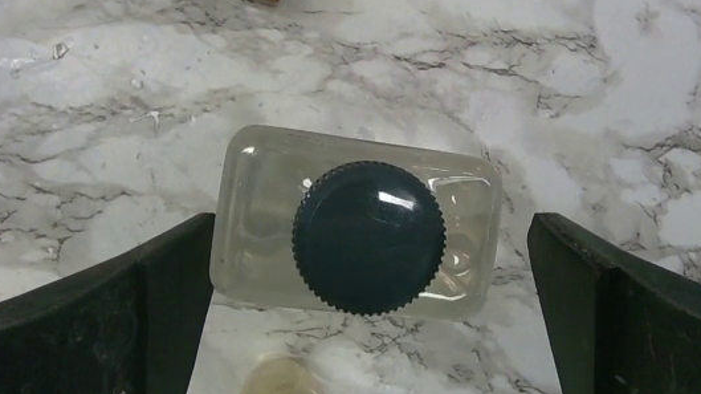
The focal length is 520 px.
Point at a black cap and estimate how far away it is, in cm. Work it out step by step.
Position in the image: (367, 224)
Endpoints: (293, 238), (444, 238)
Size in the image = 444 - 293 = 151 px
True size ≈ 3.4 cm
Depth = focal length × true size / size in the image = 520 × 3.4 / 151 = 11.7 cm
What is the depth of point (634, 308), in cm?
8.7
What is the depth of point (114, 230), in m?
0.276
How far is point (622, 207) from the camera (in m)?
0.322
